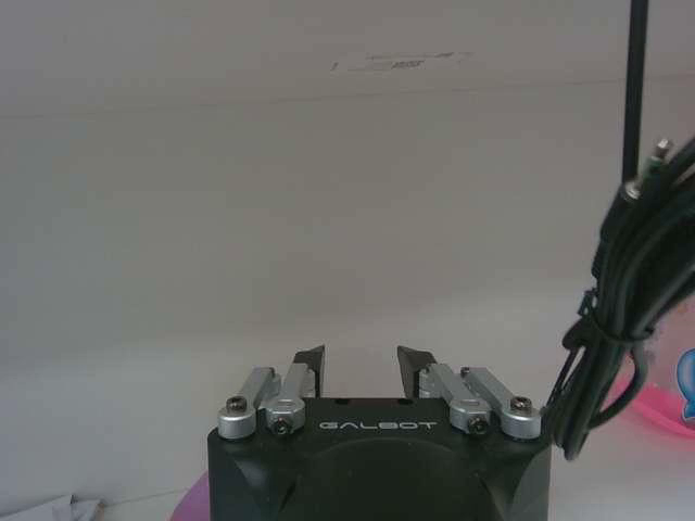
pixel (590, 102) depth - 0.411 m
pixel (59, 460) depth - 0.369 m
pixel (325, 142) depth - 0.376 m
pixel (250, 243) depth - 0.376 m
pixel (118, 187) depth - 0.350 m
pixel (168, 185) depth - 0.357 m
